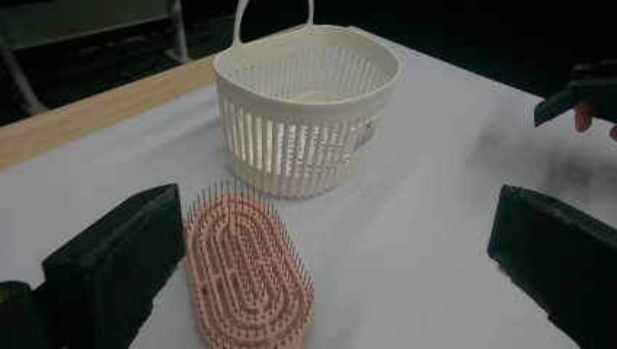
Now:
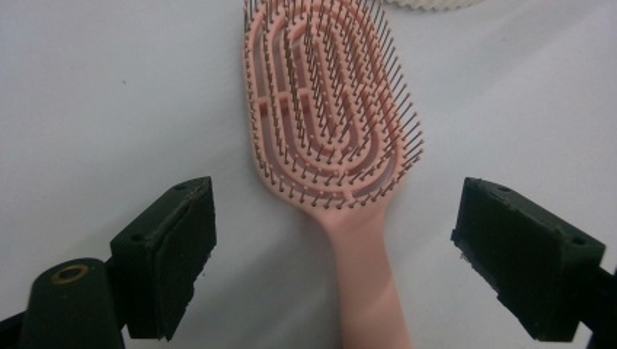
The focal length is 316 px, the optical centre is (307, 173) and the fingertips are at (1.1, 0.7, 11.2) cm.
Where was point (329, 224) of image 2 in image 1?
out of view
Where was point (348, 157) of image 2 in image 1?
[268, 311]
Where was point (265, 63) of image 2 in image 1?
[202, 256]
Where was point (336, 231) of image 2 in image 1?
out of view
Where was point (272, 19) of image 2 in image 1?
[204, 225]
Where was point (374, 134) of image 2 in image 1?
[285, 290]
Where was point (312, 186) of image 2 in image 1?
[245, 340]
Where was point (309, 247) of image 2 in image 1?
out of view
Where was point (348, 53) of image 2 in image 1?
[258, 238]
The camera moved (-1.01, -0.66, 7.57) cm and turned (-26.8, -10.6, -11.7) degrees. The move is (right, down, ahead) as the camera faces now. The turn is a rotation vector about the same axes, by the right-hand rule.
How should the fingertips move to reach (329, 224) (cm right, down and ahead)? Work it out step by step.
In image 1: out of view, so can't triangulate
Estimated depth: about 12.1 cm
Right of the camera = (x - centre x) * depth / focal length = (329 - 307) * 12.1 / 316 = 0.8 cm
Down from the camera = (y - centre y) * depth / focal length = (224 - 173) * 12.1 / 316 = 2.0 cm
From the fingertips = (right, down, depth) - fingertips = (0.8, 2.0, 12.1) - (1.1, 0.7, 11.2) = (-0.3, 1.3, 0.9) cm
If I closed now, would that point be between the fingertips? maybe
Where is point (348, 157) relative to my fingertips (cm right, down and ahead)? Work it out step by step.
In image 1: (268, 311)
Lens distortion: small
Without the rotation = (268, 311) rotated by (26.8, 10.6, 11.7) degrees = (318, 151)
Disparity in x = 318 - 348 = -30 px
Pixels from centre = 318 - 307 = 11 px
Depth = (focal length * move right - pixels from centre * move ahead) / disparity = (316 * (-1.01) - 11 * 7.57) / (-30) = (-319.16 - 83.27) / (-30) = -402.43 / (-30) = 13.4 cm
Right of the camera = (x - centre x) * depth / focal length = (348 - 307) * 13.4 / 316 = 1.7 cm
Down from the camera = (y - centre y) * depth / focal length = (157 - 173) * 13.4 / 316 = -0.7 cm
From the fingertips = (right, down, depth) - fingertips = (1.7, -0.7, 13.4) - (1.1, 0.7, 11.2) = (0.6, -1.4, 2.2) cm
If I closed now, would that point be between the fingertips? no
